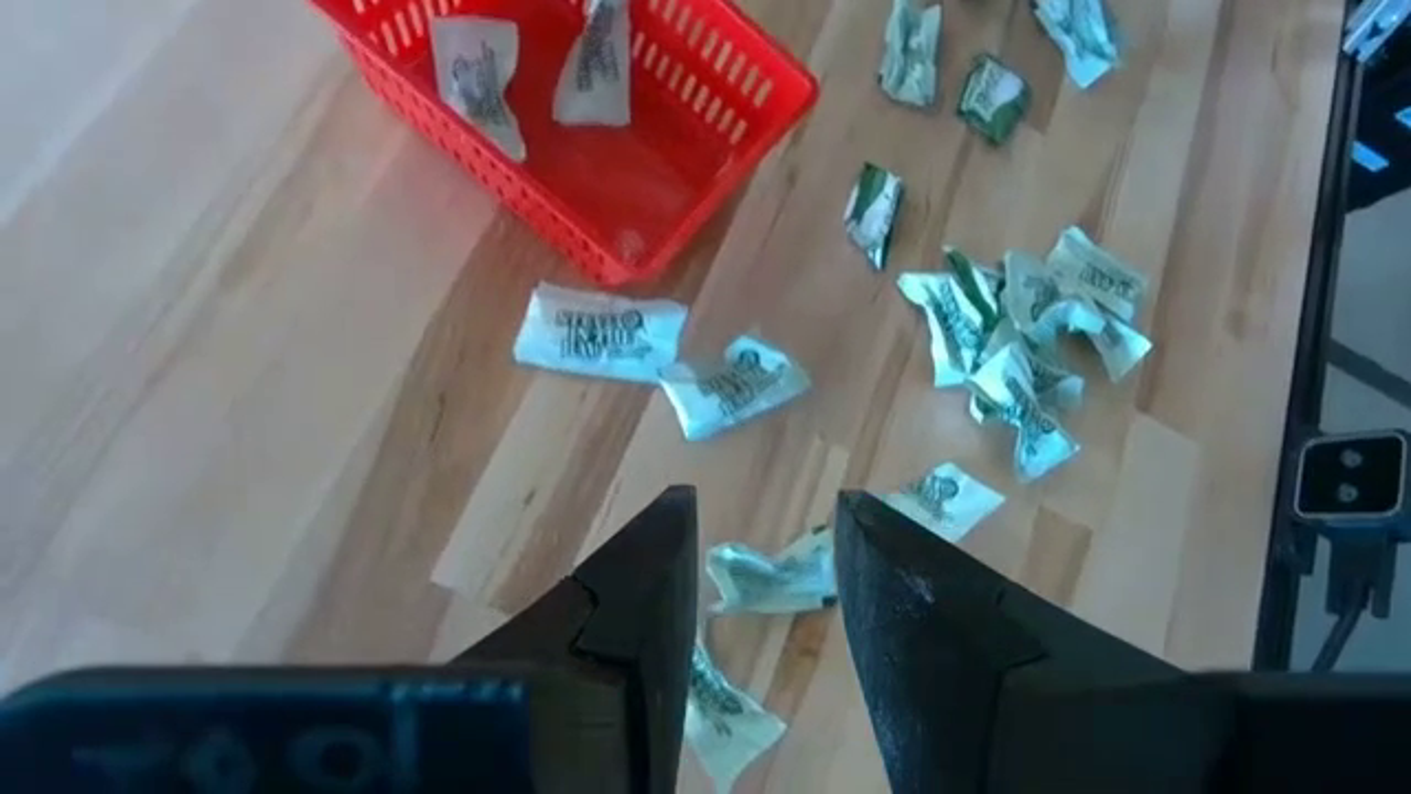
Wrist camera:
(1) In the image, to move the small red basket seen at 614,188 to the white sachet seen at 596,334, is the direction down or up?
Solution: Down
(2) Looking at this image, is the white sachet too wide for a gripper whose fingers open to 2 inches? Answer yes or no.
Solution: No
